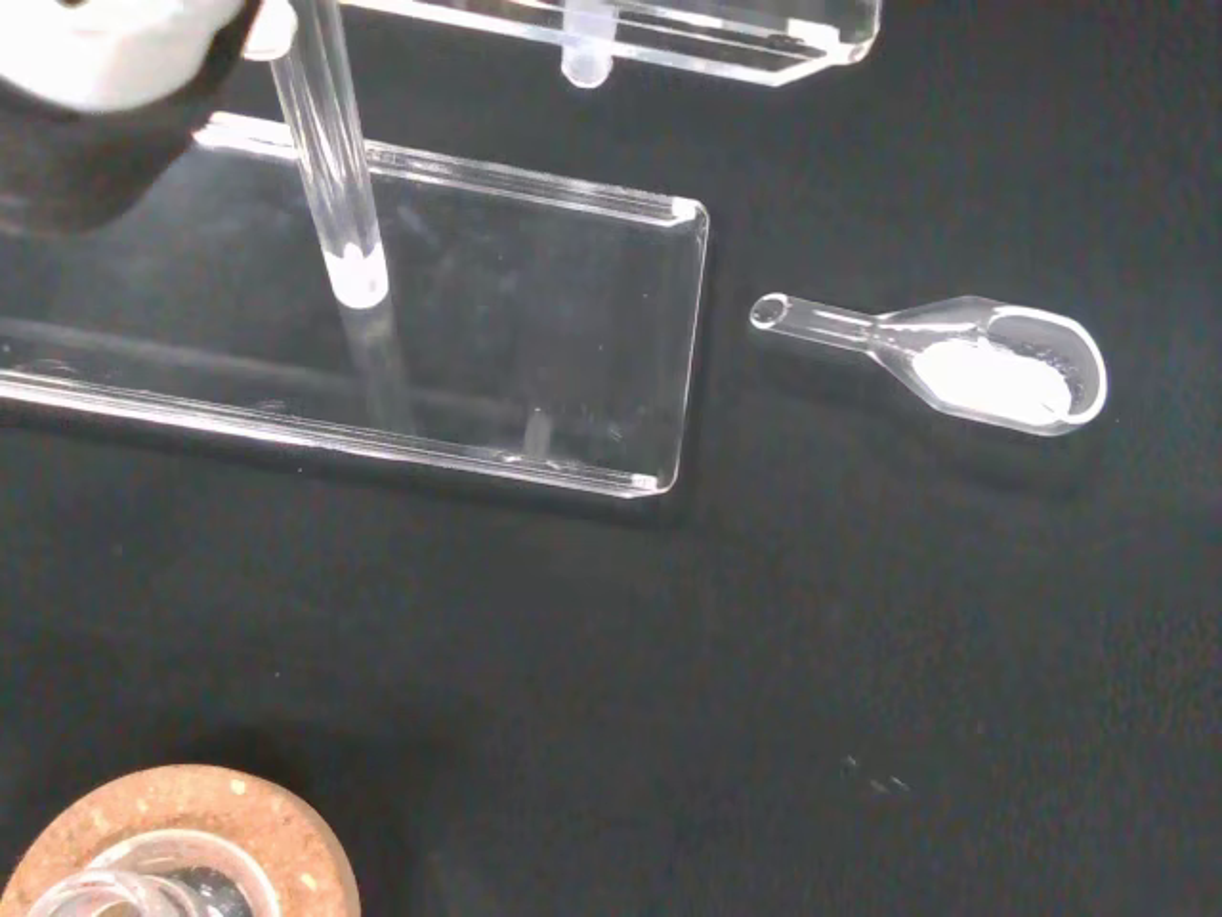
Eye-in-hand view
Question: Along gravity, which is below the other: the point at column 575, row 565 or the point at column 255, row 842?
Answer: Of the point at column 575, row 565 and the point at column 255, row 842, the point at column 575, row 565 is lower.

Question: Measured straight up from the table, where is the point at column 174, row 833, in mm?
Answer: The point at column 174, row 833 is 30 millimetres above the table.

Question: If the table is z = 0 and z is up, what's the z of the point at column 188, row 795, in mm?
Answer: Measured up from the table, the point at column 188, row 795 is at 25 millimetres.

